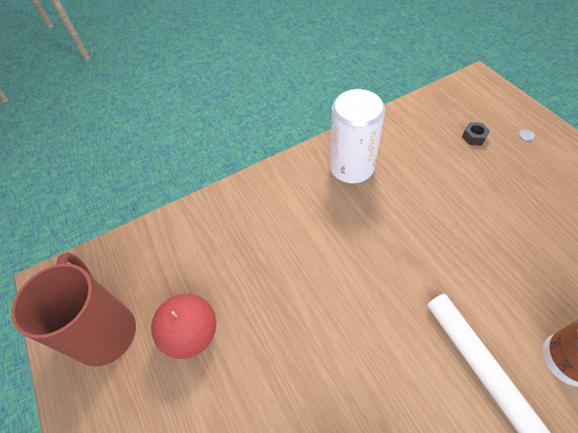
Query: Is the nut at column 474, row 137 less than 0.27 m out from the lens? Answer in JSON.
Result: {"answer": false}
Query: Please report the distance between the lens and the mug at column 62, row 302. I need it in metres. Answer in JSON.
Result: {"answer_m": 0.444}
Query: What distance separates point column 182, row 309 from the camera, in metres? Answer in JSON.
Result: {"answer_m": 0.422}
